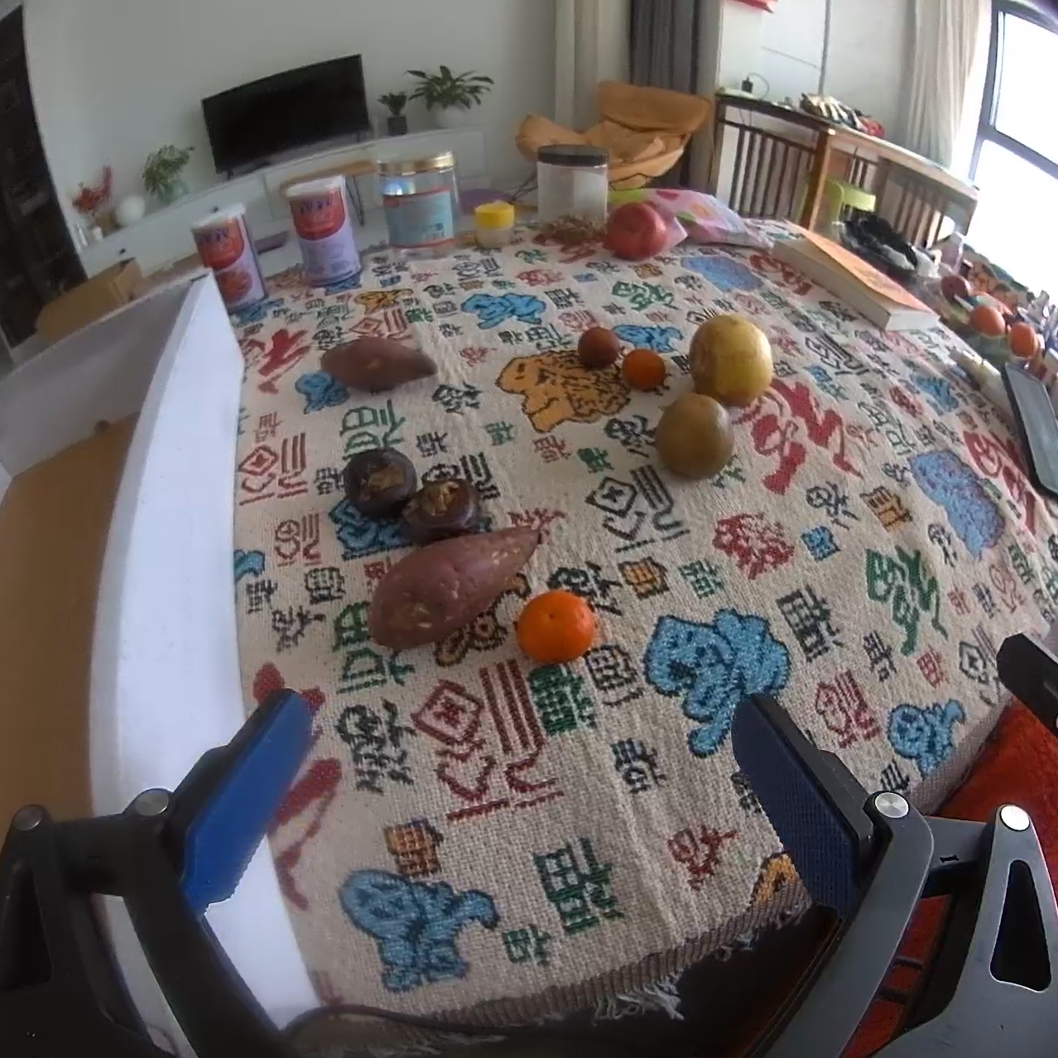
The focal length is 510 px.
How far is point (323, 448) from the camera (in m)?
0.320
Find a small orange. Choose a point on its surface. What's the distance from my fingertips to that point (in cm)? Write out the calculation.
Where the fingertips would meet: at (516, 681), depth ≈ 13.1 cm
Small orange: at (555, 629), depth ≈ 21.5 cm
Forward = object depth − fingertip depth = 21.5 − 13.1 = 8.4 cm
Right of the fingertips ≈ 1.6 cm
Down from the fingertips ≈ 0.0 cm
Total distance = √(forward² + right² + down²) = √(8.4² + 1.6² + 0.0²) = 8.6 cm
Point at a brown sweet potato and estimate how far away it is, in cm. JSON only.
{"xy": [444, 584], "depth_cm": 21.4}
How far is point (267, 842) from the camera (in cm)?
17.7
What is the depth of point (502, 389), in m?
0.349
